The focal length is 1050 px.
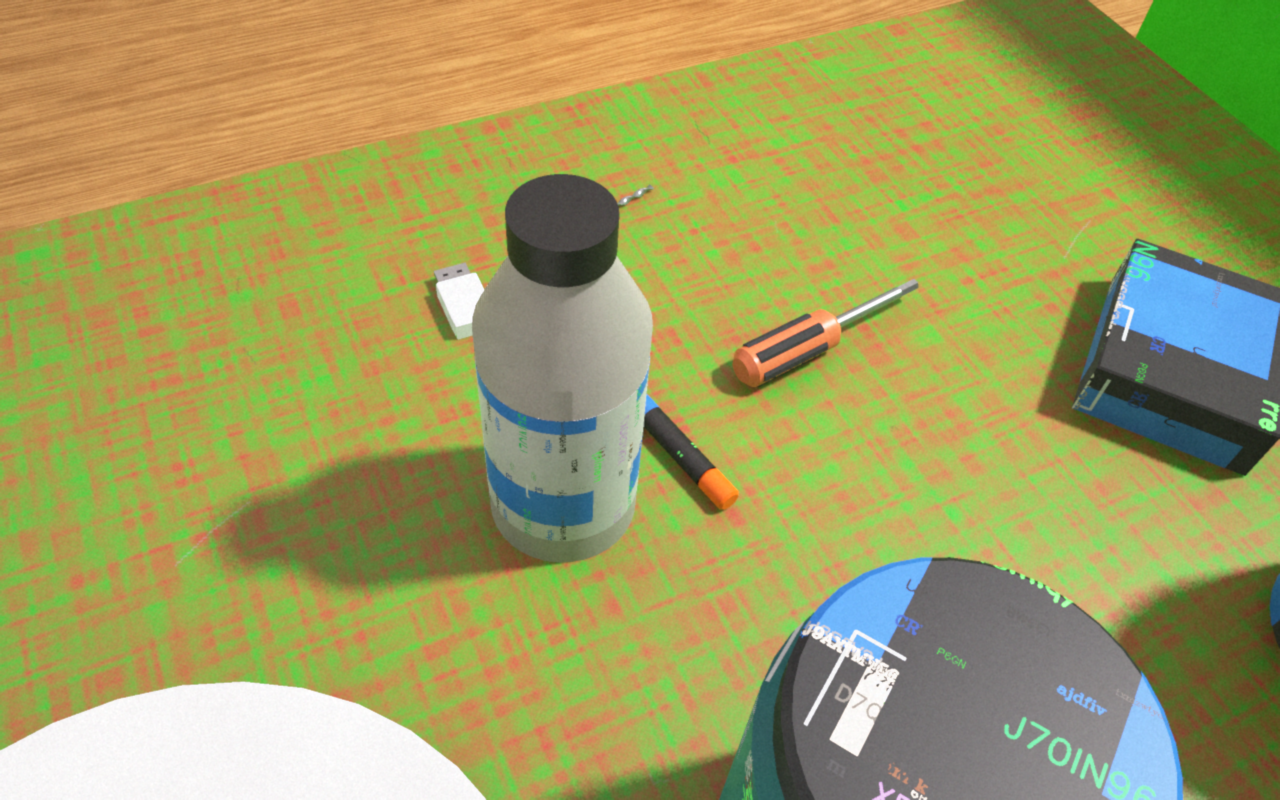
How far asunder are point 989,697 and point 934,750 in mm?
18

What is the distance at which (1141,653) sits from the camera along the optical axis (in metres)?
0.361

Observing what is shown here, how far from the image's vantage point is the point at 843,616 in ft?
0.749

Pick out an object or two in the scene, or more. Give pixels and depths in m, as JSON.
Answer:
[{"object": "box", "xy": [1187, 358], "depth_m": 0.409}, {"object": "bottle", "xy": [562, 373], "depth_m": 0.291}]

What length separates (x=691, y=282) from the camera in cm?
45.7

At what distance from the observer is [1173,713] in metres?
0.348

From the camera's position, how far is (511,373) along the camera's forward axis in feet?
0.964

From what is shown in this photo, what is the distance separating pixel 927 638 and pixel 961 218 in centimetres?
31.2

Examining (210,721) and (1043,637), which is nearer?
(1043,637)

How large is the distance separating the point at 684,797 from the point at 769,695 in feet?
0.344

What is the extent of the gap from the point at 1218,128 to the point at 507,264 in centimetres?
43.7

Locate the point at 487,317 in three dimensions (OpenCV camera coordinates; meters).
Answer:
(-0.043, -0.023, 0.297)

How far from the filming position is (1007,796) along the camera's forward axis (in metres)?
0.206

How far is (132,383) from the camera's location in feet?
1.336

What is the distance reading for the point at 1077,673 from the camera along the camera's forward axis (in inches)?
8.78

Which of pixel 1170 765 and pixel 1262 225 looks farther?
pixel 1262 225

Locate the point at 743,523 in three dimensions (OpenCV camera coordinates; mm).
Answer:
(38, 45, 384)

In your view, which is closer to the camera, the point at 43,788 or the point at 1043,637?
the point at 1043,637
